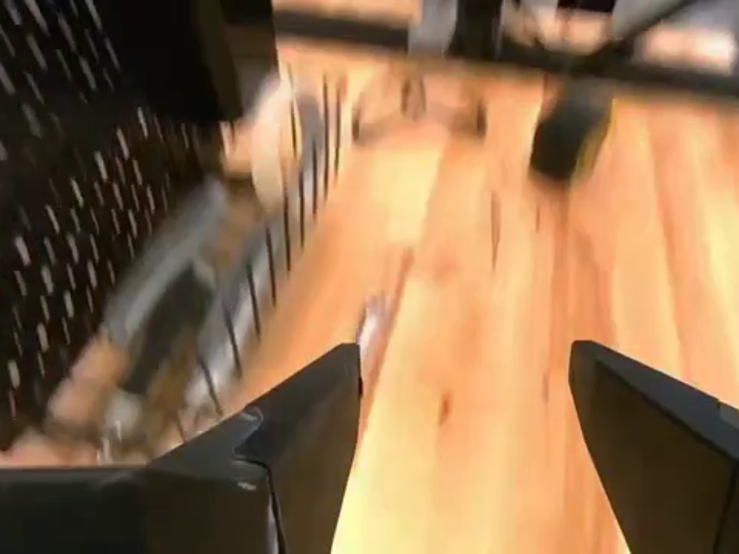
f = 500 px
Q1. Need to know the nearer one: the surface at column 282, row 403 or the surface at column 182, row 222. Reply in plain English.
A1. In the comparison between the surface at column 282, row 403 and the surface at column 182, row 222, the closer to the camera is the surface at column 282, row 403.

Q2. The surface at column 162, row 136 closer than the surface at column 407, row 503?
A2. No

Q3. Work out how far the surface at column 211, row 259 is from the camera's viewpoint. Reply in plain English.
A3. The picture puts the surface at column 211, row 259 at a depth of 0.393 m.

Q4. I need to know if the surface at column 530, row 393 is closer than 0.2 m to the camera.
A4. No

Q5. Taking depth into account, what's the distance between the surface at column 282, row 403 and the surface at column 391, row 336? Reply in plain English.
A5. The real-world distance between the surface at column 282, row 403 and the surface at column 391, row 336 is approximately 0.311 m.

